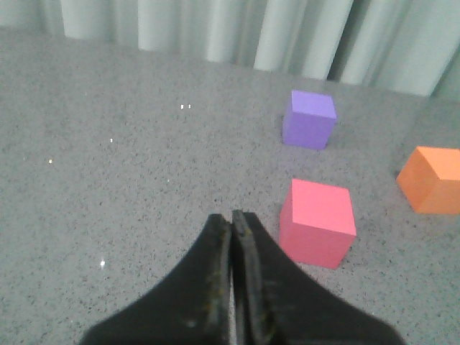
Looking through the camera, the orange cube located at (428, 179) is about 42 cm away.
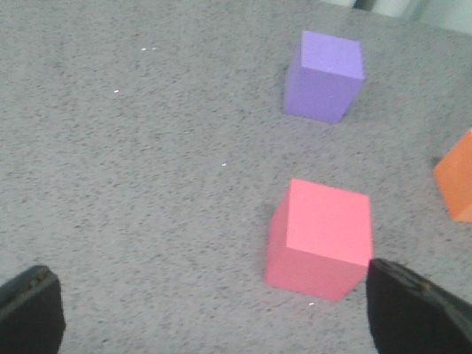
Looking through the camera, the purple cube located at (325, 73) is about 40 cm away.
